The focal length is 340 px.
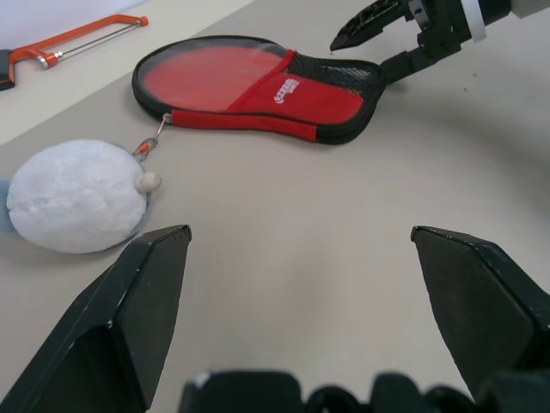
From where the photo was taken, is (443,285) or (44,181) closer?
(443,285)

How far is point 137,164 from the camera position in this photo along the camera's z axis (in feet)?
0.776

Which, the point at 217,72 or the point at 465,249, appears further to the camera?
the point at 217,72

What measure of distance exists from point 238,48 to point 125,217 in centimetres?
28.6

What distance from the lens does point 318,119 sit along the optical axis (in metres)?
0.302

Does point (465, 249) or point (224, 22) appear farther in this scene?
point (224, 22)

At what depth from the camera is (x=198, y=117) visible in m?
0.316

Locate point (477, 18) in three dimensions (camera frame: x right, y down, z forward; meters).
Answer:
(0.154, -0.144, 0.255)

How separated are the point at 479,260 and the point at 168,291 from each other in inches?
2.79

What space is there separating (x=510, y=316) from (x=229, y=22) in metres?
0.546

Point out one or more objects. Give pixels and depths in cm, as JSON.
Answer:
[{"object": "case", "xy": [249, 85], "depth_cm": 35.4}]

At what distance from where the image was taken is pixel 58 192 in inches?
7.99

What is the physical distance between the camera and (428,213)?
0.246 m

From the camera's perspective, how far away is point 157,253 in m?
0.076

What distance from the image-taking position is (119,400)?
6.3 centimetres

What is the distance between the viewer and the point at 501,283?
6.6 centimetres

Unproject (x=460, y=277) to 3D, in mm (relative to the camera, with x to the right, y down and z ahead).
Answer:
(44, 16, 79)

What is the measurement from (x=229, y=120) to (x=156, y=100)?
0.080 metres
